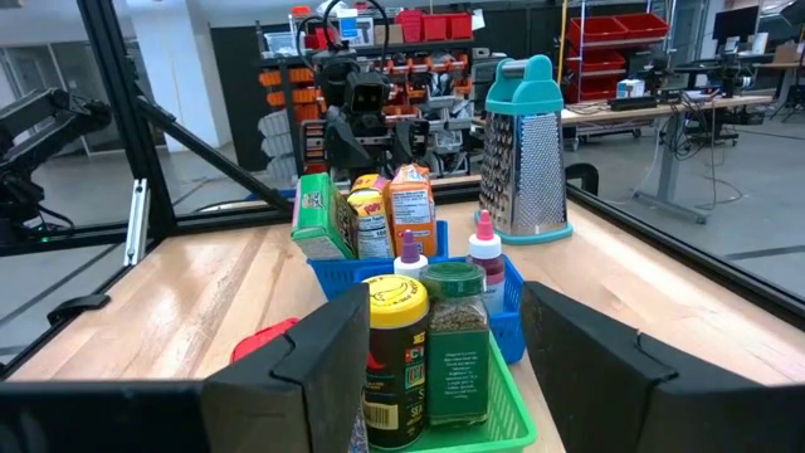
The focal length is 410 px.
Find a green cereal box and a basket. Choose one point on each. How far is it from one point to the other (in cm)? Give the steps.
Green cereal box: at (325, 220), depth ≈ 39.2 cm
Basket: at (505, 321), depth ≈ 31.6 cm
Offset in the image plane ≈ 17.5 cm
Depth offset = 39.2 - 31.6 = 7.6 cm
Distance = √(offset in the image plane² + depth offset²) = √(17.5² + 7.6²) = 19.1 cm
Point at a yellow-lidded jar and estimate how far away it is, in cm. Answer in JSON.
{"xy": [398, 293], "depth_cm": 24.8}
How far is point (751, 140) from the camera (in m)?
4.636
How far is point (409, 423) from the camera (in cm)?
25.7
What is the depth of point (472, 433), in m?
0.275
